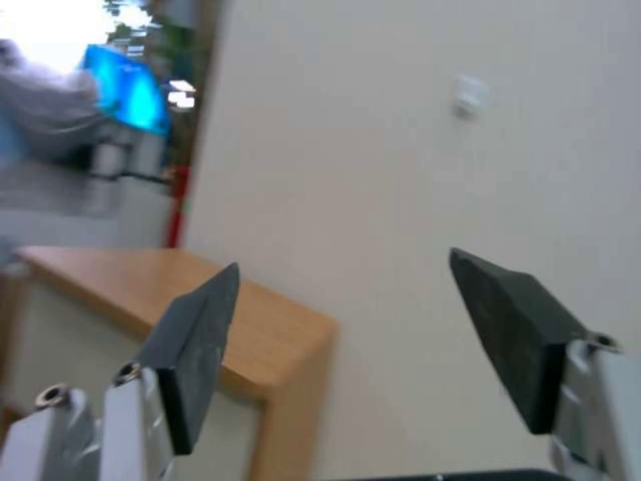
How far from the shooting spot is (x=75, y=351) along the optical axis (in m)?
0.42

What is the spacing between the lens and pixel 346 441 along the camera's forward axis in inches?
27.68

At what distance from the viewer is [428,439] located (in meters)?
0.67

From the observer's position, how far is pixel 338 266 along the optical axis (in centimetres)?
70.2

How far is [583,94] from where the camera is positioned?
59.5 centimetres

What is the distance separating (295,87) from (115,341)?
516 mm

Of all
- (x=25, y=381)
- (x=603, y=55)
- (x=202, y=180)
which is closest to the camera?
(x=25, y=381)

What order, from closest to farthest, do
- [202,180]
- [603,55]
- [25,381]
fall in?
[25,381]
[603,55]
[202,180]

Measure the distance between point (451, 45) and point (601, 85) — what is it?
272mm

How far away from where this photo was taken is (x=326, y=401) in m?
0.71

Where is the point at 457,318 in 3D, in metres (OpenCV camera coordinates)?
(0.273, 0.114, 0.650)

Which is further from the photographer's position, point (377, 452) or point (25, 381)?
point (377, 452)

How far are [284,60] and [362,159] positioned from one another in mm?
247

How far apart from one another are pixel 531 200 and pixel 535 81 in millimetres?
171

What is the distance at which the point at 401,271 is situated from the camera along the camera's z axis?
673 mm

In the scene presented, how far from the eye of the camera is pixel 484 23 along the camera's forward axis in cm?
63.4

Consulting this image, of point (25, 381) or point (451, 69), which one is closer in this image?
point (25, 381)

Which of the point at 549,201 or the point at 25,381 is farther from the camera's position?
the point at 549,201

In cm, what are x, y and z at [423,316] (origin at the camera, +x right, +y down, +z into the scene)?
(21.0, 11.3, 66.4)

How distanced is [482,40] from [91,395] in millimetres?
791

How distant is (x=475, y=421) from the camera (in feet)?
2.12

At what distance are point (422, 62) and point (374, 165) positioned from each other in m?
0.18

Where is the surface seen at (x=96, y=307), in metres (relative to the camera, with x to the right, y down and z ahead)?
(-0.281, 0.061, 0.404)
